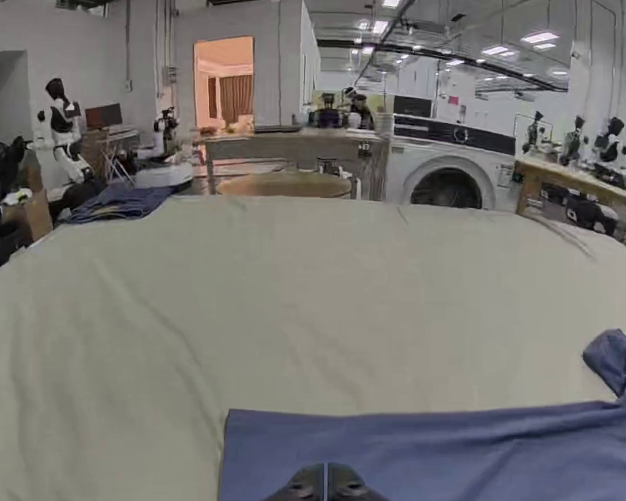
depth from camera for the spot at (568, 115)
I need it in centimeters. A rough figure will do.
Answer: 503 centimeters
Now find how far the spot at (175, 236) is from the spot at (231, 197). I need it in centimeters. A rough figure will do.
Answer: 34 centimeters
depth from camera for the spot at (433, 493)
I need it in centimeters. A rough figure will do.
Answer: 19 centimeters
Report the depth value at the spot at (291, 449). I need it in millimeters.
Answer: 234 millimeters
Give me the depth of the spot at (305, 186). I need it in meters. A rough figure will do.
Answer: 1.79 meters
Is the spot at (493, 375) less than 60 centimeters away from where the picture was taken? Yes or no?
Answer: yes
